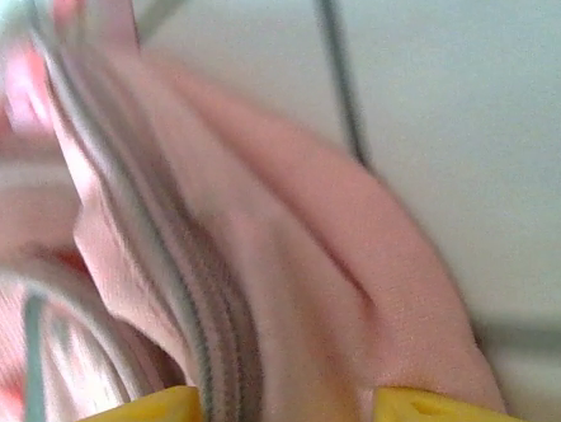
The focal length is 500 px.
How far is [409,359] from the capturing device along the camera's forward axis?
88mm

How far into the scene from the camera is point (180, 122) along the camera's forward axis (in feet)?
0.41

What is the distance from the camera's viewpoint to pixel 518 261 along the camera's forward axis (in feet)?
0.26

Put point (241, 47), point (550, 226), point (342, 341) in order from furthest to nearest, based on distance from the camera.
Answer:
point (241, 47) > point (342, 341) > point (550, 226)

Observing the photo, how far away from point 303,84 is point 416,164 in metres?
0.03

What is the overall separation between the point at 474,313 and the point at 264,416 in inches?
1.69

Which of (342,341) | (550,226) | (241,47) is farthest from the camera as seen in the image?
(241,47)

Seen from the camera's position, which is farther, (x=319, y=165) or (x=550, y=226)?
(x=319, y=165)

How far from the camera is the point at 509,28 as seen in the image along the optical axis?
0.246ft

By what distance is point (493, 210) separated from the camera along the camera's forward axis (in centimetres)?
8.2

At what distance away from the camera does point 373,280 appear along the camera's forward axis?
0.10 meters

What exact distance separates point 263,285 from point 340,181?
2.7 centimetres

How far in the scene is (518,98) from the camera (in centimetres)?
7.7

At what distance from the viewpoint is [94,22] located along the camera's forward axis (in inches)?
7.20

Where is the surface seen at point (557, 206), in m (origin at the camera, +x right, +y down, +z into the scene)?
(0.041, -0.001, 0.074)

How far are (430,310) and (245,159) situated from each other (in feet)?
0.18

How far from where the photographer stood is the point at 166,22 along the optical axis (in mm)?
152

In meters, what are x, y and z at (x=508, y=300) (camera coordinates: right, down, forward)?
(0.038, 0.015, 0.083)

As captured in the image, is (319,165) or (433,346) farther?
(319,165)

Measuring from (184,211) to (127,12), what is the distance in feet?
0.30

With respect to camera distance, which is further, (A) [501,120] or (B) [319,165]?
(B) [319,165]

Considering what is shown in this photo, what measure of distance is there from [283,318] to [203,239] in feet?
0.09

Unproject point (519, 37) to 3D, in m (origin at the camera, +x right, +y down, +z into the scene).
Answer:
(0.035, -0.025, 0.074)
